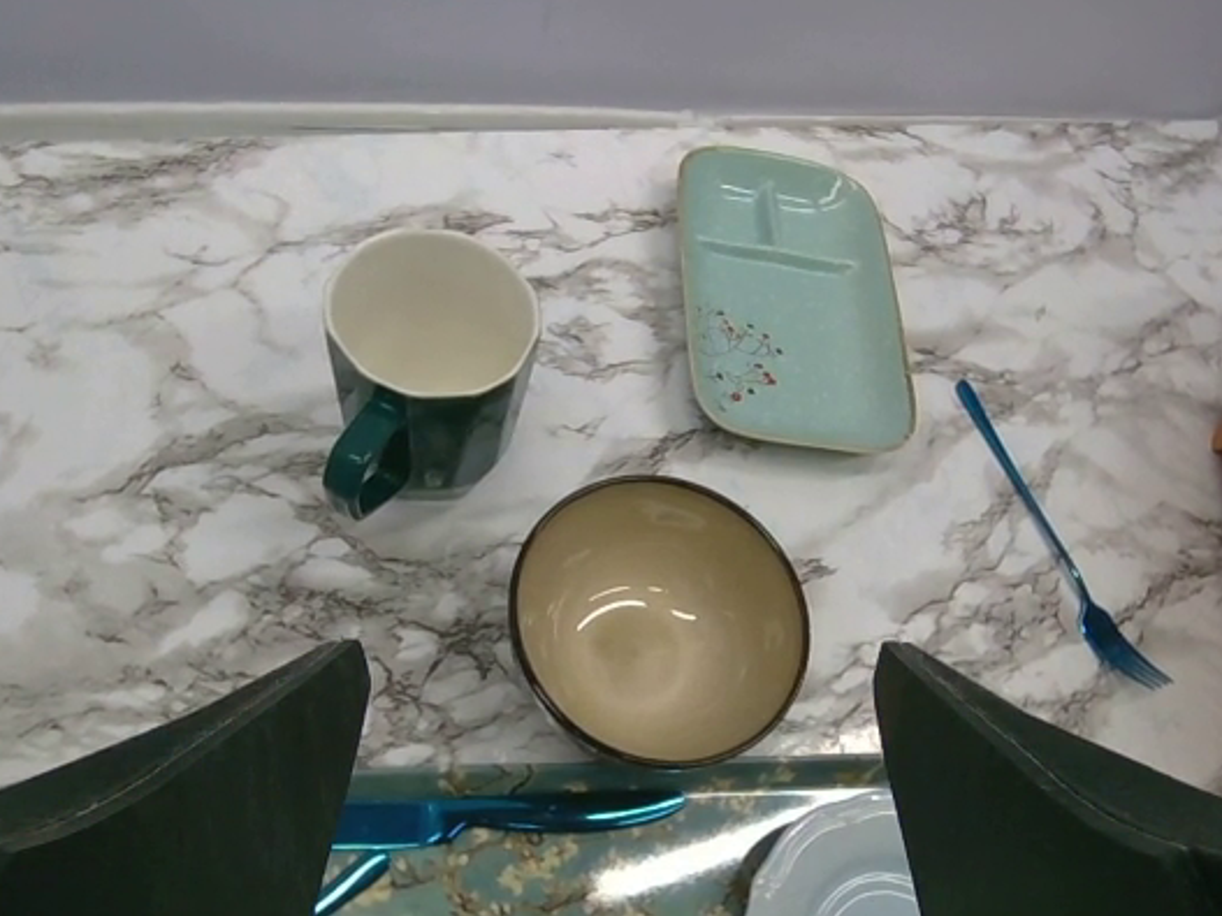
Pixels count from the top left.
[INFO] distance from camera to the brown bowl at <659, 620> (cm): 43.4
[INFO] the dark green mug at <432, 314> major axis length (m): 0.116
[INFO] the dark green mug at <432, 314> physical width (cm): 7.5
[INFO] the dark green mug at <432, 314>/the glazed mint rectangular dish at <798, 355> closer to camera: dark green mug
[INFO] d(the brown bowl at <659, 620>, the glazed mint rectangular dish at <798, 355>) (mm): 199
